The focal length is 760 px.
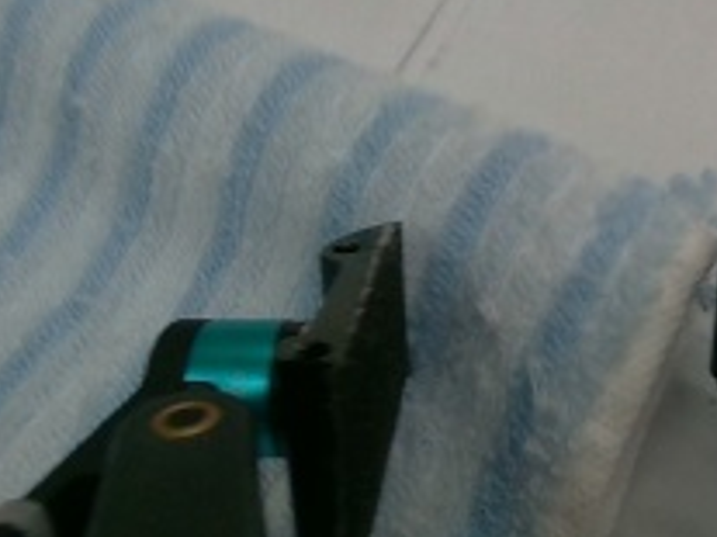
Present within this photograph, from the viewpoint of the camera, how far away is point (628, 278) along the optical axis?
9.2 centimetres

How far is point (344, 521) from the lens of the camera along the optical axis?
7.3 cm

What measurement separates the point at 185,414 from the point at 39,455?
0.222 ft

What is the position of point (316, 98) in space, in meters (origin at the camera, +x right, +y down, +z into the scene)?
(-0.006, -0.027, 0.122)

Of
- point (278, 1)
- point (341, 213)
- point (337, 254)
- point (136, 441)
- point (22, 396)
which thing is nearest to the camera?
point (136, 441)

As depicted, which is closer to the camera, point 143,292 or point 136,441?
point 136,441

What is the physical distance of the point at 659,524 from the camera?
3.89 inches

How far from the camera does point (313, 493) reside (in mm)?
73

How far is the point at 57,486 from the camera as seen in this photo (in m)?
0.070

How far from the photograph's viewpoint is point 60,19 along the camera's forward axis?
14.2cm

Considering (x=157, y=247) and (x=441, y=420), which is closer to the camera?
(x=441, y=420)

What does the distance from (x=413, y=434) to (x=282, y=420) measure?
0.027 m

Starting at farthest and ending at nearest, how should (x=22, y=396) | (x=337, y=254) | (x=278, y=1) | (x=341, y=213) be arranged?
(x=278, y=1), (x=22, y=396), (x=341, y=213), (x=337, y=254)

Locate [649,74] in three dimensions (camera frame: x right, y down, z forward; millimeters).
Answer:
(52, -34, 126)

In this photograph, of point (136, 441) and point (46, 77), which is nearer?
point (136, 441)

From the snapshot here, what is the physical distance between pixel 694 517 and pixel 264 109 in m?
0.089

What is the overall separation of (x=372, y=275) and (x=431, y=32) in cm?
7.6

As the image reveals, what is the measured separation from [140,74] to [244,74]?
0.019 meters

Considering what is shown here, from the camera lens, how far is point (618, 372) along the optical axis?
9.4 cm

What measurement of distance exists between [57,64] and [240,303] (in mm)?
59

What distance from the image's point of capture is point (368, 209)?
10.6cm

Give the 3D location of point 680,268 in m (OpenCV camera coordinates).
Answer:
(0.037, 0.000, 0.083)

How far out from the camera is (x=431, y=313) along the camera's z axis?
3.73 inches
